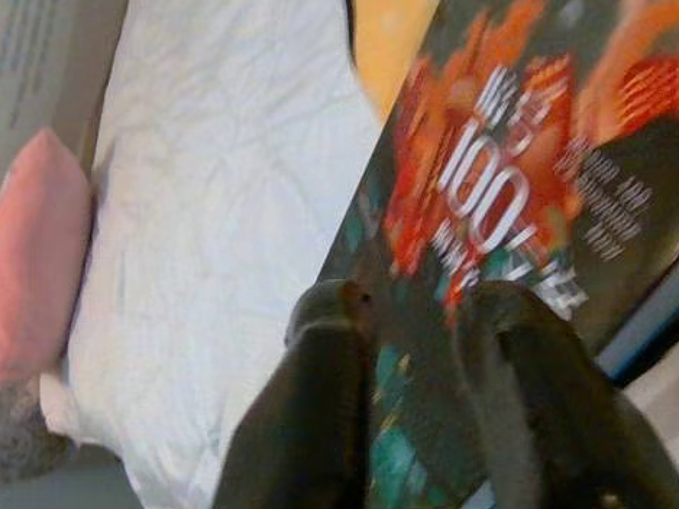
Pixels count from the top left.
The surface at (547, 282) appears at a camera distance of 0.134 meters.
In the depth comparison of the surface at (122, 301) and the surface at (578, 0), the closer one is the surface at (578, 0).
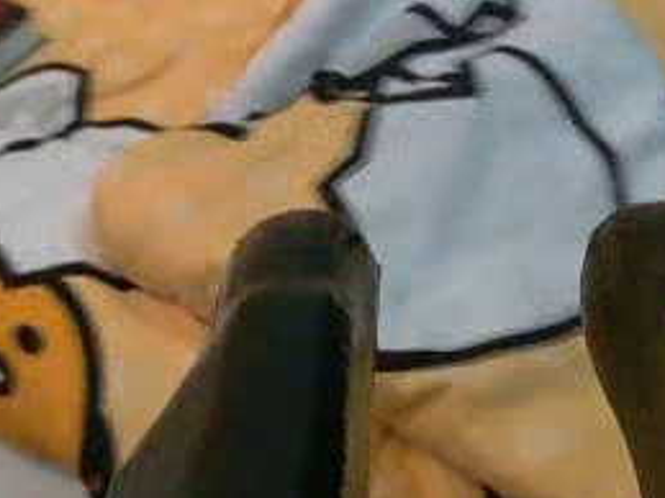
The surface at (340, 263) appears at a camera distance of 0.093 meters.
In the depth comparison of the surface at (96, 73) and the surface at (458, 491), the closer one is the surface at (458, 491).
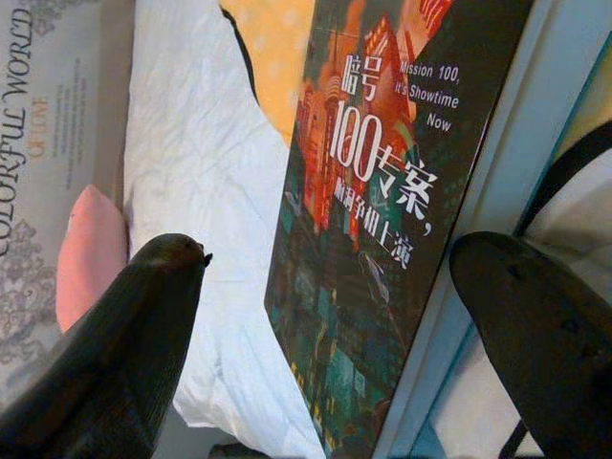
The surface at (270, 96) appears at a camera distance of 0.226 meters.
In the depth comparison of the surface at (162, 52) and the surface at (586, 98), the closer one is the surface at (586, 98).
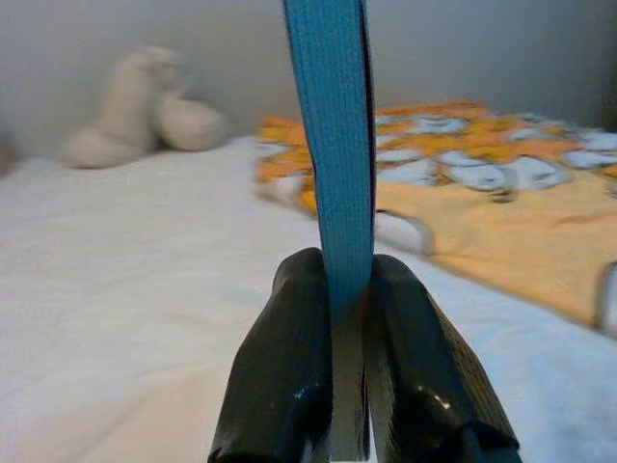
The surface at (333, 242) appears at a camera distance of 0.078 meters.
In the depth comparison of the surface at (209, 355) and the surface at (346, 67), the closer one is the surface at (346, 67).
